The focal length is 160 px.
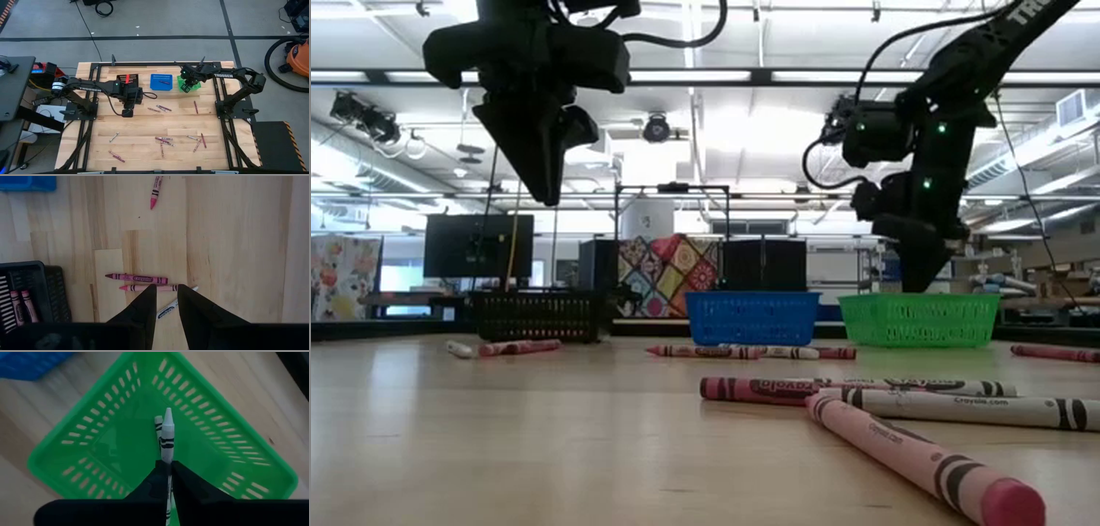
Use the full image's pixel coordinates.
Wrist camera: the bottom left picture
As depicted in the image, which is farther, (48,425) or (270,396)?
(270,396)

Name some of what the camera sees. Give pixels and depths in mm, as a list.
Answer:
- crayon (167, 434): 99 mm

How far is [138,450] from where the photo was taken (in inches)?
5.98

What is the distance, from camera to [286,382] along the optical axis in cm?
17.5

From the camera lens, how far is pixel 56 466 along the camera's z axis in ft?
0.335

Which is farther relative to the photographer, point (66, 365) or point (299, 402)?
point (299, 402)

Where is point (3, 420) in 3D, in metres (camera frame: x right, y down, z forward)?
(-0.133, -0.017, 0.137)

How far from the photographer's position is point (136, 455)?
152 millimetres

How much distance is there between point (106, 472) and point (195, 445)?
0.090m

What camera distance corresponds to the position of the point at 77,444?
123 mm

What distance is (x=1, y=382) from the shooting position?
0.442 feet

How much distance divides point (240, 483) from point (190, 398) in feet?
0.308

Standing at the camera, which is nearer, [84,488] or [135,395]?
[84,488]

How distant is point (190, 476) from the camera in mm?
80

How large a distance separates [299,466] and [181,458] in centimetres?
14.7

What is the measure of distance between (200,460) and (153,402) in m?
0.076

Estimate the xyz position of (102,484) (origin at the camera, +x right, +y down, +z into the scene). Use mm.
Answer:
(-43, 36, 128)

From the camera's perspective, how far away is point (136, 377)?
0.406 ft
